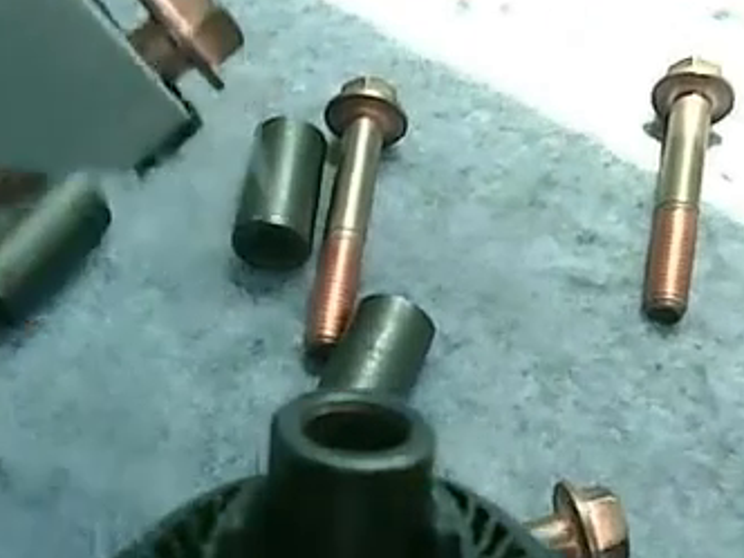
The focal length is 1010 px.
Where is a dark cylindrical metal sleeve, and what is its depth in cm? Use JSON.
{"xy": [272, 236], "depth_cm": 22.1}
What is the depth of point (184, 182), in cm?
24.4
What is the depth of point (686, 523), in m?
0.198
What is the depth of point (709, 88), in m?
0.253
